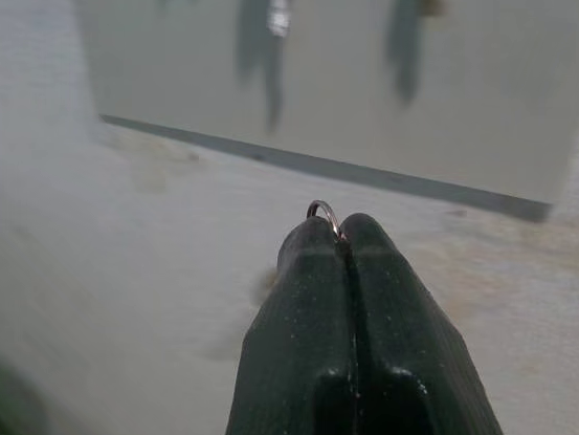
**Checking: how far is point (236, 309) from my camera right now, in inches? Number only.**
13.0

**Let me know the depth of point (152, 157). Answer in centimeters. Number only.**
30.6

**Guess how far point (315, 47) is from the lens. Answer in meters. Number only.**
0.196

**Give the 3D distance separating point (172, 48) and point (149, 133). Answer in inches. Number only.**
2.8

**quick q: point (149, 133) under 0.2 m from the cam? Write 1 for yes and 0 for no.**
0

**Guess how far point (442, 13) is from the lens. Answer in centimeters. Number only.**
16.1

